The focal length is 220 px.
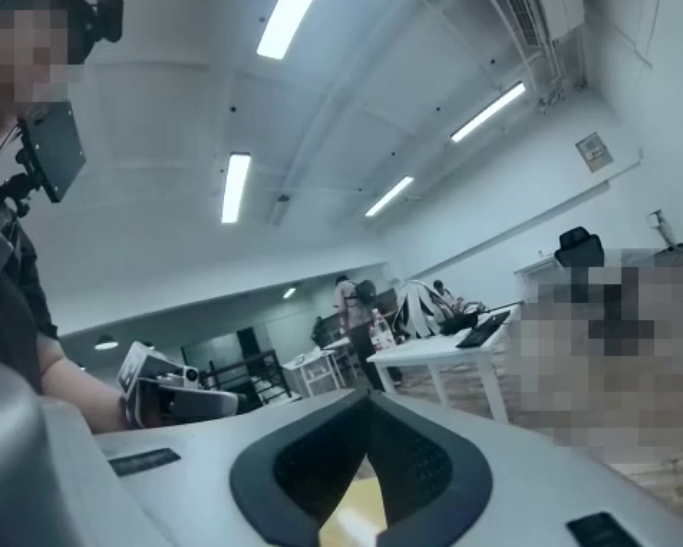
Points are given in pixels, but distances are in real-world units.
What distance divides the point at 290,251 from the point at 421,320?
12.751 feet

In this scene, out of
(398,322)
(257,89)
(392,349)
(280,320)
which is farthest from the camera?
(280,320)

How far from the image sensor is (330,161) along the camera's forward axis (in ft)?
11.601

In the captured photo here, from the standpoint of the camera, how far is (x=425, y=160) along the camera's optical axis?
12.322 ft

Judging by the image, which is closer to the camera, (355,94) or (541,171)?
(355,94)

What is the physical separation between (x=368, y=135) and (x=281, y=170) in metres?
1.548

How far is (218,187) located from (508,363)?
4.898m

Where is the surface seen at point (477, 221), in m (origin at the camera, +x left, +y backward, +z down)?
(-2.873, -4.014, -1.131)

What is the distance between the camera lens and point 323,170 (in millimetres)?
3696

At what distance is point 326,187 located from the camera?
4.201 metres

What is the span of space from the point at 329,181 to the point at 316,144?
1134mm

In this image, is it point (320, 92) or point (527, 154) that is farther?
point (527, 154)

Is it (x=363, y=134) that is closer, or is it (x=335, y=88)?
(x=335, y=88)

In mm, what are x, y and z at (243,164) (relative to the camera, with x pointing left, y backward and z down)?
(1067, -2109, -1158)

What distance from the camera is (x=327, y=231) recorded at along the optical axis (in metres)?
5.387

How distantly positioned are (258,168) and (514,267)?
201.67 inches

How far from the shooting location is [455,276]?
185.67 inches

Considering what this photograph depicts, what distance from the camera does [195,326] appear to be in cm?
698.2

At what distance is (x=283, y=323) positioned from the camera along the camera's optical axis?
22.892 feet

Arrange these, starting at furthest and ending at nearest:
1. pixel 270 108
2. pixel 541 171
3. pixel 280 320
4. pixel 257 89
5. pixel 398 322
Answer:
pixel 280 320 > pixel 541 171 > pixel 270 108 > pixel 257 89 > pixel 398 322

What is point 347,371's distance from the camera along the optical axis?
13.758 ft

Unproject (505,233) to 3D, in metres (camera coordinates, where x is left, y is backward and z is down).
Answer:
(-3.289, -3.592, -0.839)

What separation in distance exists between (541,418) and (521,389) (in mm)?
453
